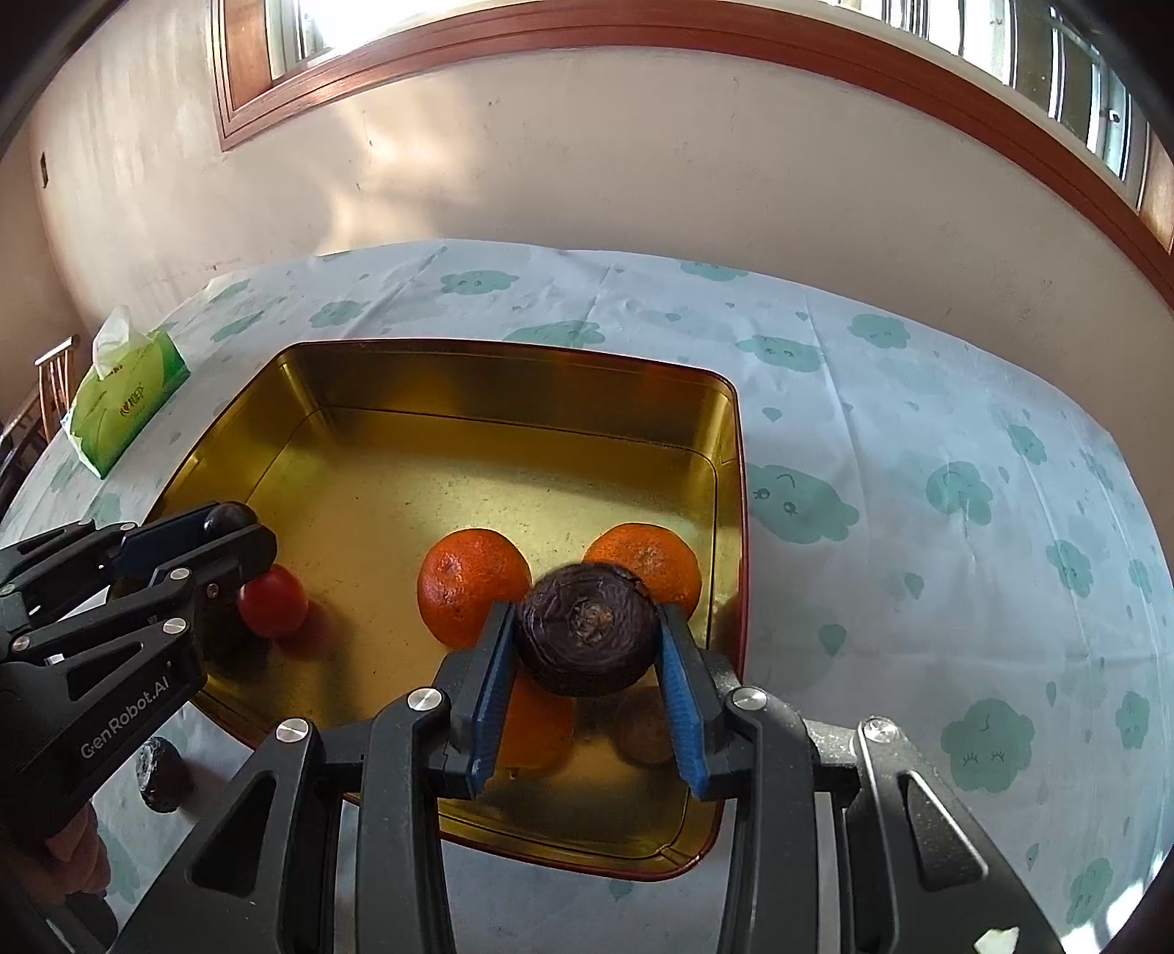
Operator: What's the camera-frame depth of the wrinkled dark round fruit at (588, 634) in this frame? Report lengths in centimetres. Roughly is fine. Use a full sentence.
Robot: The camera is 10 centimetres from the wrinkled dark round fruit at (588, 634).
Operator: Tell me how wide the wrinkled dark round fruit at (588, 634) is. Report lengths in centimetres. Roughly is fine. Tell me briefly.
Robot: Roughly 3 centimetres.
